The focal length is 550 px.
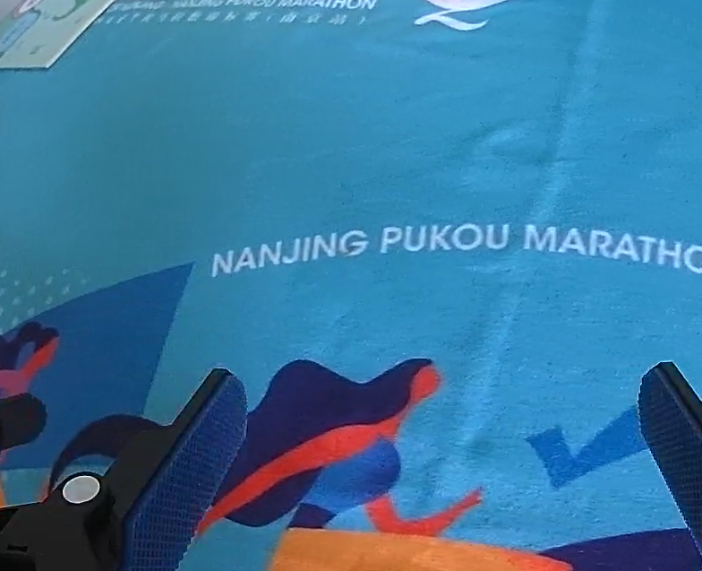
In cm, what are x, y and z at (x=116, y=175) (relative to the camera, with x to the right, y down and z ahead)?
(-13.6, -5.9, 29.2)

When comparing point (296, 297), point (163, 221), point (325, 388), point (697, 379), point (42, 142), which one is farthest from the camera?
point (42, 142)

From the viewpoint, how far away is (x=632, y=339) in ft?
0.560

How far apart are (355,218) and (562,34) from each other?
152 mm

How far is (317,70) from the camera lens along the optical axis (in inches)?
11.30

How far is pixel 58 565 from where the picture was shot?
2.44 inches

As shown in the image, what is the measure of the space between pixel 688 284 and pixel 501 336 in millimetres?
72

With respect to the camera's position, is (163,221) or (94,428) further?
(163,221)

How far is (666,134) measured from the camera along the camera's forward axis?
8.11 inches

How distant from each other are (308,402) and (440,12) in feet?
0.748

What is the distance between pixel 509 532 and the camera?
0.154m

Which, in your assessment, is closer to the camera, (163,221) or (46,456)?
(46,456)

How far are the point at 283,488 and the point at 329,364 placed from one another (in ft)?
0.159

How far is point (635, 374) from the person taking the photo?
16.5 cm

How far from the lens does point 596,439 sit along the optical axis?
0.522ft

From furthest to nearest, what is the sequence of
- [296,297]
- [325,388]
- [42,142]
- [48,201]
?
[42,142]
[48,201]
[296,297]
[325,388]

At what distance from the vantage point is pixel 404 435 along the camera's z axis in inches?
7.05

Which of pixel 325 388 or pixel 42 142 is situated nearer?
pixel 325 388

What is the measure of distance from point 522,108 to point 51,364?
0.838 ft

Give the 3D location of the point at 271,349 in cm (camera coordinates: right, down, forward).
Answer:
(-3.1, 2.4, 21.0)

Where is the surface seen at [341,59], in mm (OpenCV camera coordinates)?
(-8, -124, 287)

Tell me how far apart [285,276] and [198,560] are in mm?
117

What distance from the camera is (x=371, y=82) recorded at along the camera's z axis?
270 mm
